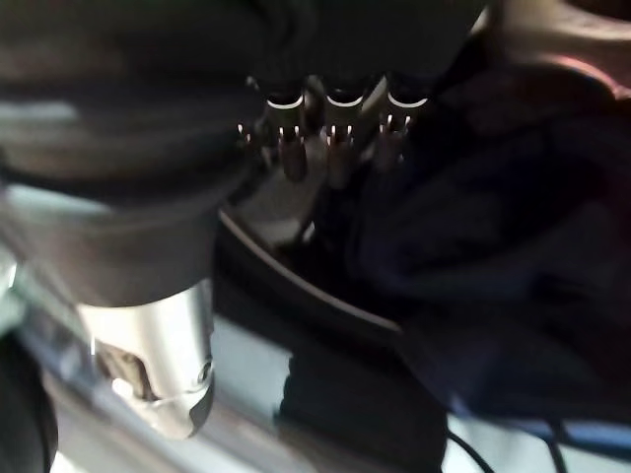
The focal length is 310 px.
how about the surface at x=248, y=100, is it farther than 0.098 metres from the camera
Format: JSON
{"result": false}
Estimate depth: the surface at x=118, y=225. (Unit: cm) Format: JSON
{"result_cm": 5.3}
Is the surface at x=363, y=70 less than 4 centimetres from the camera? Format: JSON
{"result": false}
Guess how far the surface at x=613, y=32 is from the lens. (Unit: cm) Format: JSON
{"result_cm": 13.4}
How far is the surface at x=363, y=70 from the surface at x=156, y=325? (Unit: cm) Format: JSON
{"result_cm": 7.4}
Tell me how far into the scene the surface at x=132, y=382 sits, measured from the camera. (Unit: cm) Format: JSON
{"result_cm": 8.2}
